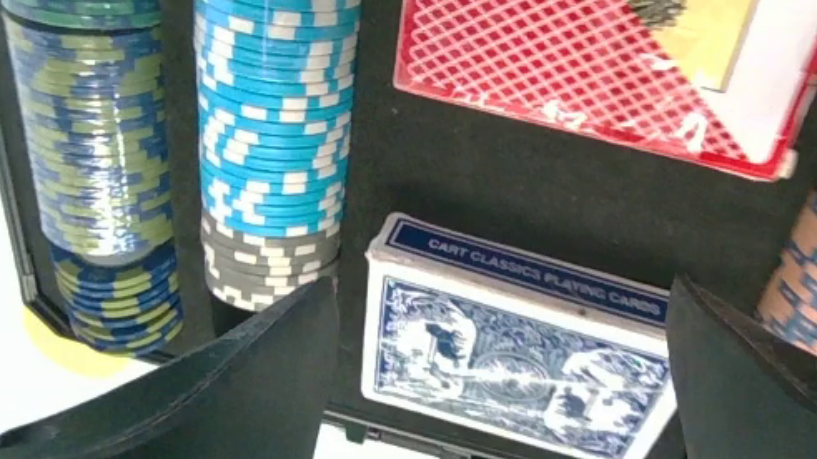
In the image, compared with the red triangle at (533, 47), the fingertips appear lower.
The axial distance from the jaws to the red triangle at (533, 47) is 5 cm.
